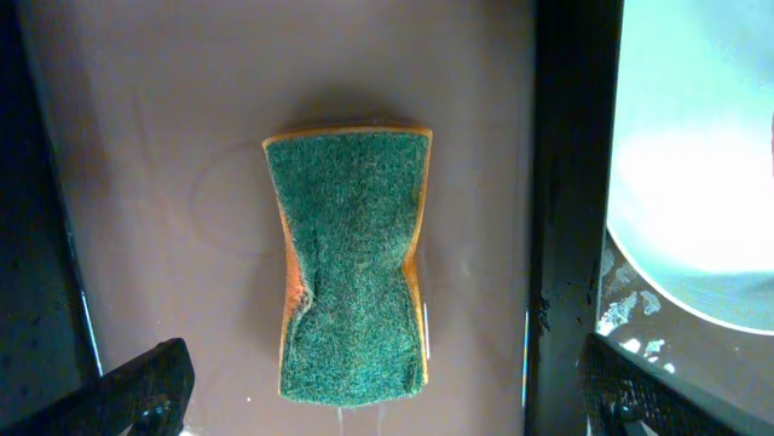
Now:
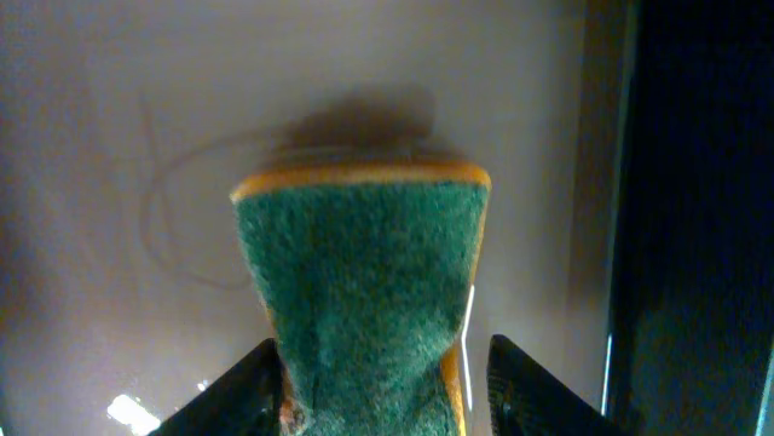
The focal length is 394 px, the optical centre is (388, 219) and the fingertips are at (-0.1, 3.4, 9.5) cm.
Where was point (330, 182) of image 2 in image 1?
[326, 133]
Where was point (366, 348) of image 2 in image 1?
[350, 241]
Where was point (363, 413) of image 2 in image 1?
[348, 289]
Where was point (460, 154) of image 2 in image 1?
[412, 121]
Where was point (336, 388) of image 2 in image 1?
[330, 275]
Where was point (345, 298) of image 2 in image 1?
[336, 209]
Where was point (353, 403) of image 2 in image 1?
[341, 284]
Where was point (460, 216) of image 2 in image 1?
[409, 154]
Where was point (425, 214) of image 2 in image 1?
[386, 151]
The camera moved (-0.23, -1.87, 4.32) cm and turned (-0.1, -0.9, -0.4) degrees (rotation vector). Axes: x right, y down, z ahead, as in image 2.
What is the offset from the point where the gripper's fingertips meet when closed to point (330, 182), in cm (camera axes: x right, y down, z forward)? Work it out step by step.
Match in image 1: (326, 133)
Lens distortion: small
Corrected for the turn = (326, 133) rotated by (0.1, 0.9, 0.4) degrees = (333, 132)
Shift in y = 132 - 182 = -50 px
Pixels from centre = 132 - 219 = -87 px
Depth = (focal length · move down - pixels from centre · move ahead) / shift = (394 · (-1.87) - (-87) · 4.32) / (-50) = (-736.78 - (-375.84)) / (-50) = -360.94 / (-50) = 7.2 cm
Right of the camera = (x - centre x) · depth / focal length = (330 - 388) · 7.2 / 394 = -1.1 cm
Down from the camera = (y - centre y) · depth / focal length = (182 - 219) · 7.2 / 394 = -0.7 cm
Offset = (right, down, depth) - fingertips = (-1.1, -0.7, 7.2) - (-0.1, 3.4, 9.5) = (-1.0, -4.1, -2.3) cm
Between the fingers? no
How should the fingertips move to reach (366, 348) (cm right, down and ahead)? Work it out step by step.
Match in image 1: (350, 241)
Lens distortion: small
Corrected for the turn = (350, 241) rotated by (0.1, 0.9, 0.4) degrees = (356, 240)
Shift in y = 240 - 348 = -108 px
Pixels from centre = 240 - 219 = 21 px
Depth = (focal length · move down - pixels from centre · move ahead) / shift = (394 · (-1.87) - 21 · 4.32) / (-108) = (-736.78 - 90.72) / (-108) = -827.5 / (-108) = 7.7 cm
Right of the camera = (x - centre x) · depth / focal length = (366 - 388) · 7.7 / 394 = -0.4 cm
Down from the camera = (y - centre y) · depth / focal length = (348 - 219) · 7.7 / 394 = 2.5 cm
Offset = (right, down, depth) - fingertips = (-0.4, 2.5, 7.7) - (-0.1, 3.4, 9.5) = (-0.3, -0.9, -1.8) cm
Between the fingers? maybe
